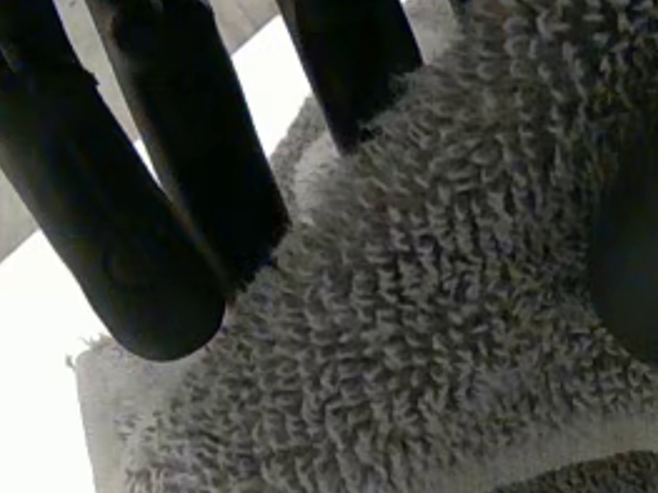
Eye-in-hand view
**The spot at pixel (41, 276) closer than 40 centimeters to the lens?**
No

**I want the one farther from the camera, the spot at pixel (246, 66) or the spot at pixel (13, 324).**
The spot at pixel (246, 66)

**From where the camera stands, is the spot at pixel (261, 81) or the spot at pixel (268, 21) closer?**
The spot at pixel (261, 81)

